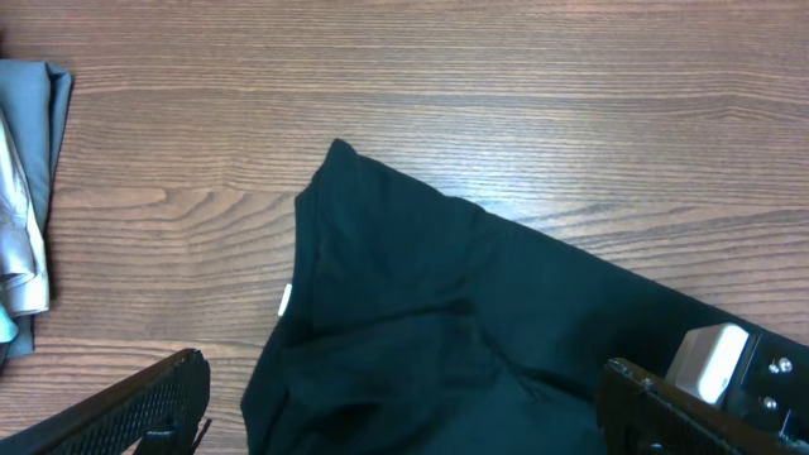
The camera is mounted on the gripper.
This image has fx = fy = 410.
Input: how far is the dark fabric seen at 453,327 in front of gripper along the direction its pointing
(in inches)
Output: 7.4 inches
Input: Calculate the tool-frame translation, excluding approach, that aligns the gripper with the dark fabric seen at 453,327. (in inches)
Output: 1.5 inches to the right, 5.6 inches down
